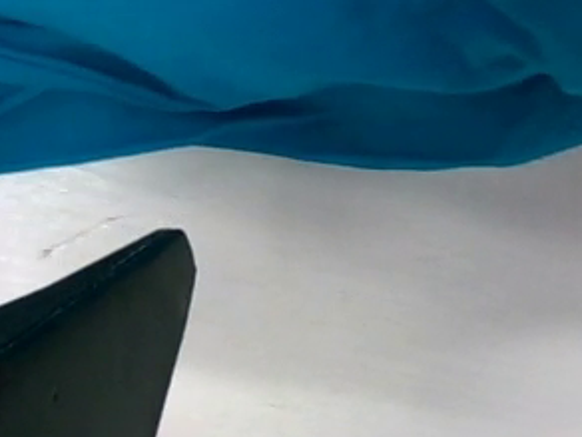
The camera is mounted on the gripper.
The surface at [503, 290] is at a depth of 8.7 inches.
The surface at [44, 122] is at a depth of 7.2 inches.
The surface at [561, 194] is at a depth of 8.2 inches.
